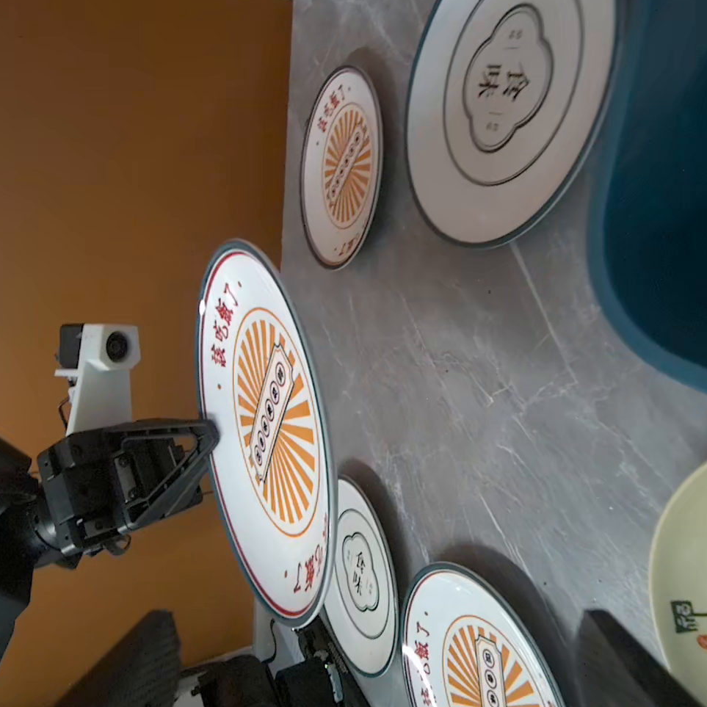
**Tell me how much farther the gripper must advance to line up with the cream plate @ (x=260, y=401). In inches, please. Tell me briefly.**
Roughly 6.6 inches ahead of the tips.

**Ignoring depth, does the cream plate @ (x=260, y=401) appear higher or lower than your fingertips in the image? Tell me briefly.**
The cream plate @ (x=260, y=401) is higher in the image.

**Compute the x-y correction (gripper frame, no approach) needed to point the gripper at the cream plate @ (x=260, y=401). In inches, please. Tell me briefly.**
Go 2.3 inches left and 2.2 inches down.

